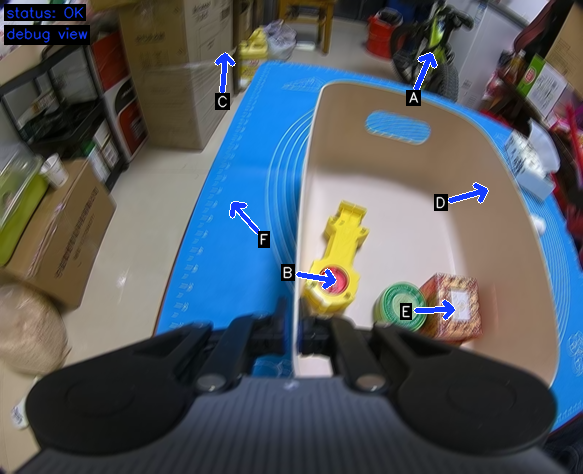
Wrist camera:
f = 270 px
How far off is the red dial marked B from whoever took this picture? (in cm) Approximately 22.6 centimeters.
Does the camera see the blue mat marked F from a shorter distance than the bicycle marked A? Yes.
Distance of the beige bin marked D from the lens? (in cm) Approximately 24.0 centimeters.
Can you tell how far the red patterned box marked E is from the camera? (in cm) Approximately 20.5 centimeters.
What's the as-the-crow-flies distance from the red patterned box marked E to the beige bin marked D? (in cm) Approximately 13.9 centimeters.
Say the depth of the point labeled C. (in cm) Approximately 86.2 centimeters.
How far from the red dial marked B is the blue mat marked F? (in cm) Approximately 13.9 centimeters.
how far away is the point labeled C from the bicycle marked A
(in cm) Approximately 79.4 centimeters.
